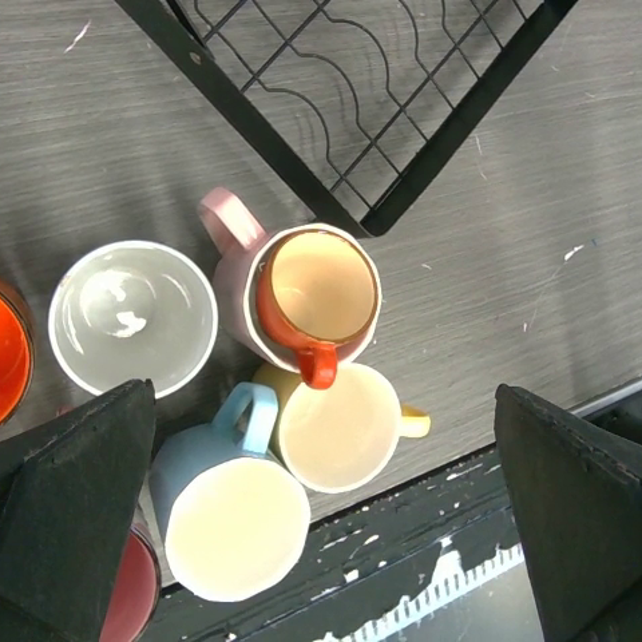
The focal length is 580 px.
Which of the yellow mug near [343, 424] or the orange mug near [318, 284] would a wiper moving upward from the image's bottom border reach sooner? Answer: the yellow mug
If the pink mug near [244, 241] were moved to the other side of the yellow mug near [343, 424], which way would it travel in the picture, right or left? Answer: right
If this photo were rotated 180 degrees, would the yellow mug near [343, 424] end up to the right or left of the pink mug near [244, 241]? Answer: left
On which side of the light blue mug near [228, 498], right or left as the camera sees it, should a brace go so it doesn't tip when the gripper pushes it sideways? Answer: left
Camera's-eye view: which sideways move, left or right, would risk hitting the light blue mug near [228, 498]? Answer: left
